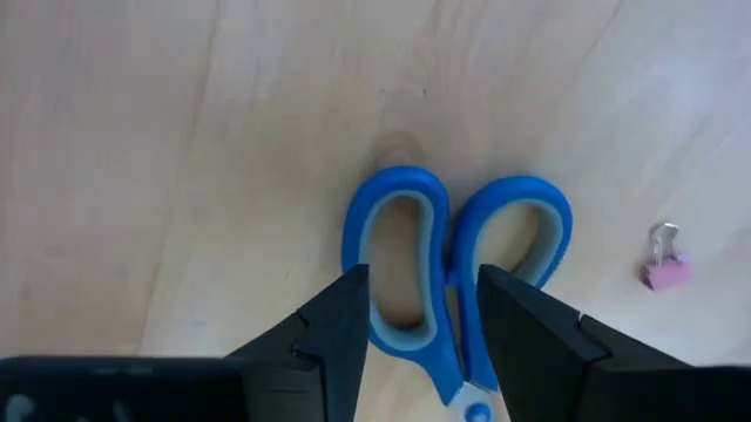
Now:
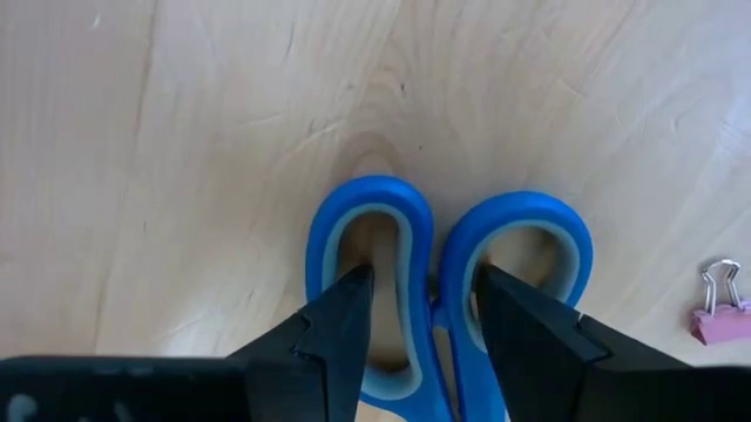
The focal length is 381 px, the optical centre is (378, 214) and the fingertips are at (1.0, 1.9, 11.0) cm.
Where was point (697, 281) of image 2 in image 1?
[648, 241]
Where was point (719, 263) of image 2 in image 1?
[663, 226]
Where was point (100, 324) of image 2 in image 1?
[149, 308]
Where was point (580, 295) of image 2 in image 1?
[562, 257]
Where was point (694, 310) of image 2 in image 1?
[644, 263]
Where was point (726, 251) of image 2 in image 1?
[670, 216]
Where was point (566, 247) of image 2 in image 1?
[552, 220]
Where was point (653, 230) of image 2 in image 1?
[614, 202]
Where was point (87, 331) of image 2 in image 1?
[137, 314]
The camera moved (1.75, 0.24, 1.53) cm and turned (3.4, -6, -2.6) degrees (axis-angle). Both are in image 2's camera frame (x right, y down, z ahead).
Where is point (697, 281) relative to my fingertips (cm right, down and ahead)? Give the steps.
Same point in image 1: (648, 241)
Lens distortion: small
Without the rotation = (648, 241) rotated by (-3.4, 6, 2.6) degrees = (713, 282)
Parallax in x = 713 - 697 = 16 px
Pixels from centre = 713 - 378 = 335 px
Depth = (focal length · move right - pixels from centre · move ahead) / parallax = (381 · 1.75 - 335 · 1.53) / 16 = (666.75 - 512.55) / 16 = 154.2 / 16 = 9.6 cm
Right of the camera = (x - centre x) · depth / focal length = (697 - 378) · 9.6 / 381 = 8.0 cm
Down from the camera = (y - centre y) · depth / focal length = (281 - 214) · 9.6 / 381 = 1.7 cm
From the fingertips = (right, down, depth) - fingertips = (8.0, 1.7, 9.6) - (1.0, 1.9, 11.0) = (7.0, -0.2, -1.4) cm
Between the fingers? no
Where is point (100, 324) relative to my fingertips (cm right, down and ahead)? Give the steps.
Same point in image 1: (149, 308)
Lens distortion: small
Without the rotation = (149, 308) rotated by (-3.4, 6, 2.6) degrees = (193, 317)
Parallax in x = 193 - 100 = 93 px
Pixels from centre = 193 - 378 = -185 px
Depth = (focal length · move right - pixels from centre · move ahead) / parallax = (381 · 1.75 - (-185) · 1.53) / 93 = (666.75 - (-283.05)) / 93 = 949.8 / 93 = 10.2 cm
Right of the camera ≈ -7.6 cm
Down from the camera ≈ 3.0 cm
From the fingertips = (right, down, depth) - fingertips = (-7.6, 3.0, 10.2) - (1.0, 1.9, 11.0) = (-8.6, 1.1, -0.8) cm
Between the fingers? no
